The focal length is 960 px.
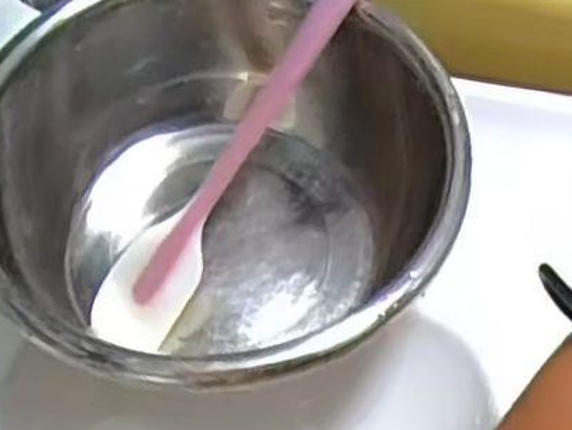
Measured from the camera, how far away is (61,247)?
0.554 meters

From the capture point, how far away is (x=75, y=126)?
54.9 centimetres

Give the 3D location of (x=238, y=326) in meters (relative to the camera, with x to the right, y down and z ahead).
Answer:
(-0.028, 0.067, 0.570)

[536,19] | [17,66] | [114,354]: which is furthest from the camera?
[536,19]

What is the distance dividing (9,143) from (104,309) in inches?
4.35

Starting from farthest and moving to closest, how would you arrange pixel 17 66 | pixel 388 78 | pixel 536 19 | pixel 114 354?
1. pixel 536 19
2. pixel 388 78
3. pixel 17 66
4. pixel 114 354

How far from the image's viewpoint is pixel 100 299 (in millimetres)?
563

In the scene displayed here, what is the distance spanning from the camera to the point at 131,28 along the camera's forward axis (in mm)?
542

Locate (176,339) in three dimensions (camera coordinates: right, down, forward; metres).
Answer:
(-0.065, 0.074, 0.565)

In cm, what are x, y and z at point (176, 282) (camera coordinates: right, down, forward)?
(-6.3, 3.9, 55.1)

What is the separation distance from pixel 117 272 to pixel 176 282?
36 millimetres

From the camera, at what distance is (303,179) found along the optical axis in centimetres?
63.3

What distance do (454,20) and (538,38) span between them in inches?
2.32

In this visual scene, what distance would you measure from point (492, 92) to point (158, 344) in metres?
0.264

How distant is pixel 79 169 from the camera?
555 mm

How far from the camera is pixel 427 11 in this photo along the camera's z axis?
0.678 metres

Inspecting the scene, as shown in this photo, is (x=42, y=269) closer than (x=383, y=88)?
Yes

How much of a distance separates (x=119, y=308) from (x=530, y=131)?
279 millimetres

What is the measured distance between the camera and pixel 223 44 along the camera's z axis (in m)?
0.554

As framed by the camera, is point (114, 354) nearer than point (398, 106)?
Yes

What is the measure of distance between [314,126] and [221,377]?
0.227 metres

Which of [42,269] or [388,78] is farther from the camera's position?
[388,78]

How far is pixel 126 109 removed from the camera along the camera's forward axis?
55.6 centimetres
